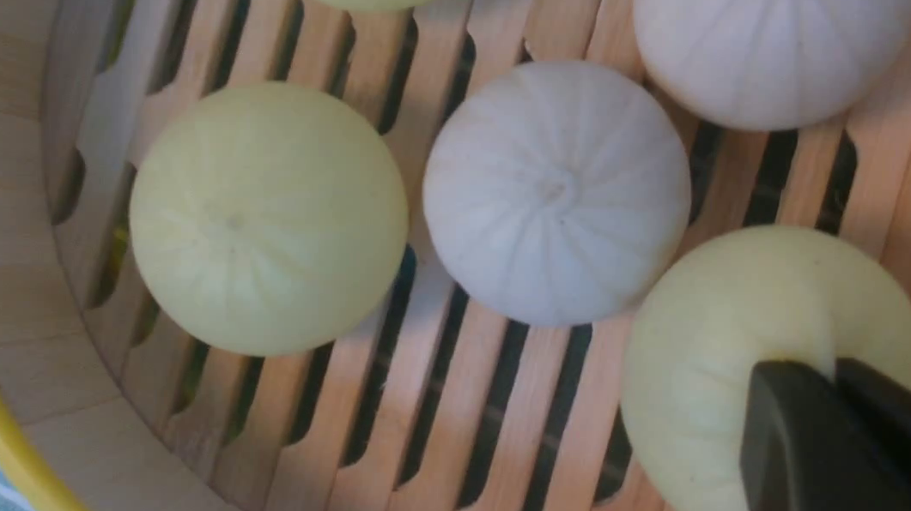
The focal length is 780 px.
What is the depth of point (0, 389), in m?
0.153
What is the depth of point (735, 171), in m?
0.165
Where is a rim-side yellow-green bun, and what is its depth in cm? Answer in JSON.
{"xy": [267, 213], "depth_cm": 14.1}
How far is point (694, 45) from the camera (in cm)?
13.7
